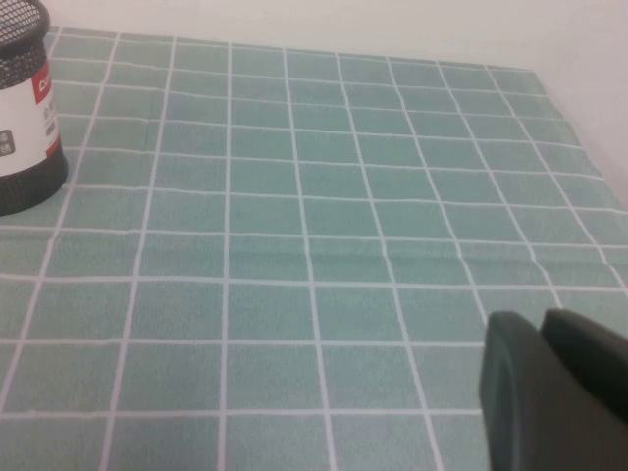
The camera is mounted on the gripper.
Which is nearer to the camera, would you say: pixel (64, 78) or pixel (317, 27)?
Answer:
pixel (64, 78)
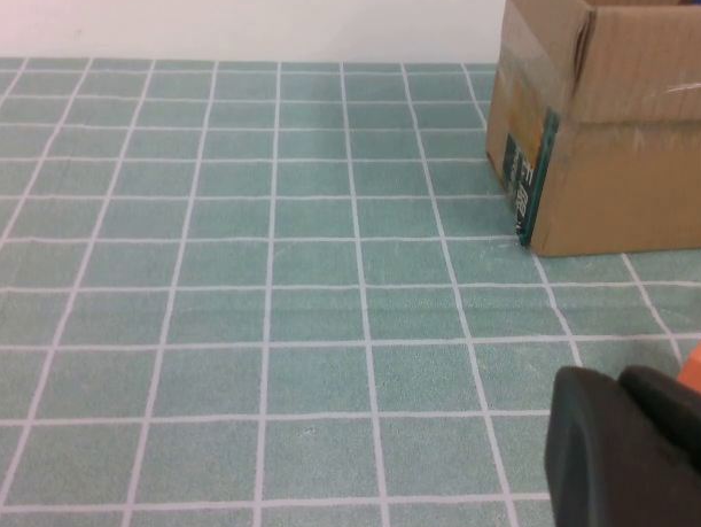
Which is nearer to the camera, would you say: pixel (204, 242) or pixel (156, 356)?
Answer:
pixel (156, 356)
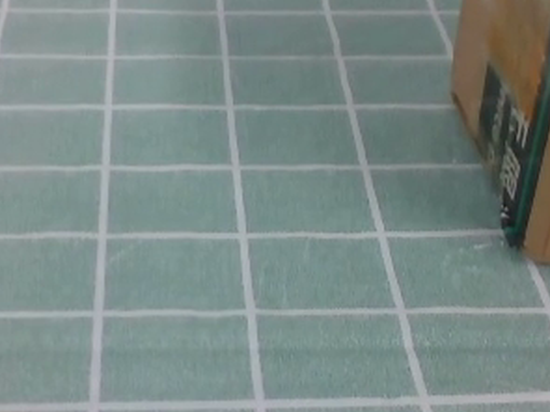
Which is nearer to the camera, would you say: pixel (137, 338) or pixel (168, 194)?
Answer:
pixel (137, 338)
